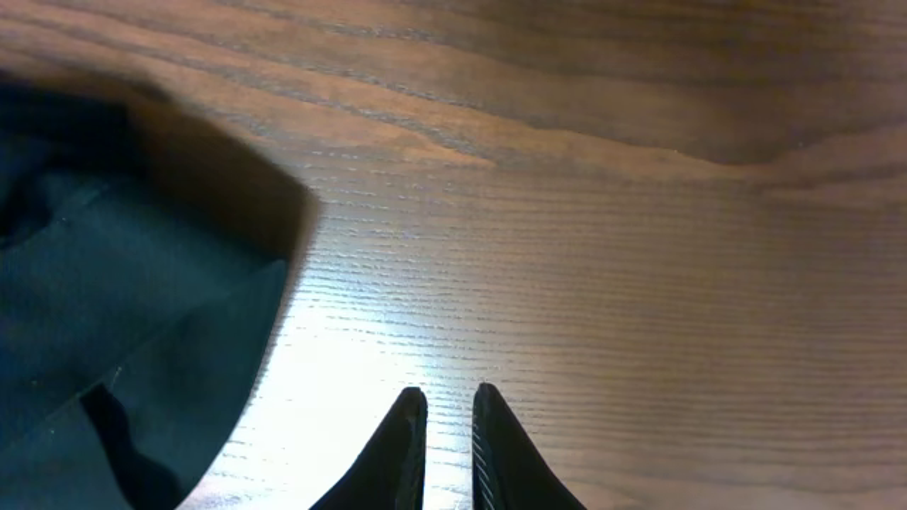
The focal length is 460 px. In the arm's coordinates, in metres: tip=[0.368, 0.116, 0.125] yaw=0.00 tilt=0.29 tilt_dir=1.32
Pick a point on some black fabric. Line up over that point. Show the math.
Black fabric: at (139, 298)
Spot straight below the gripper: (429, 283)
Offset right in the image ≈ -0.121 m
Offset up in the image ≈ 0.001 m
Image right, in the arm's axes = (cos(yaw), sin(yaw)) = (cos(0.00), sin(0.00)) = (1.000, 0.000)
Image up, in the arm's axes = (-sin(yaw), cos(yaw)) = (0.000, 1.000)
Move = offset right × image right + offset up × image up = -0.121 × (1.000, 0.000) + 0.001 × (0.000, 1.000) = (-0.121, 0.001) m
Target = tip + move = (0.368, 0.116) + (-0.121, 0.001) = (0.247, 0.117) m
Length of the move = √((-0.121)² + 0.001²) = 0.121 m
Lined up already (within 0.02 m)? 0.121 ≥ 0.02, so no
